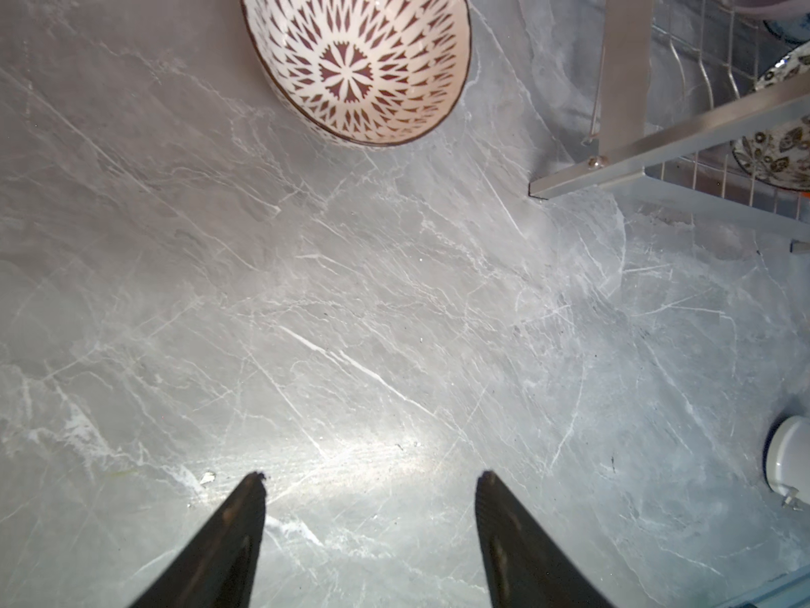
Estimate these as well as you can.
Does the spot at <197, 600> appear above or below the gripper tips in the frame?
Below
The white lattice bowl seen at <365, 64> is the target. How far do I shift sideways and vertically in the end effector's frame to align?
Left: 0.5 cm, then up: 11.3 cm
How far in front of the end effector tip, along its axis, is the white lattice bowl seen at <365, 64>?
Approximately 18.2 cm
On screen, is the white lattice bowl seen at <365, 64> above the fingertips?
Yes
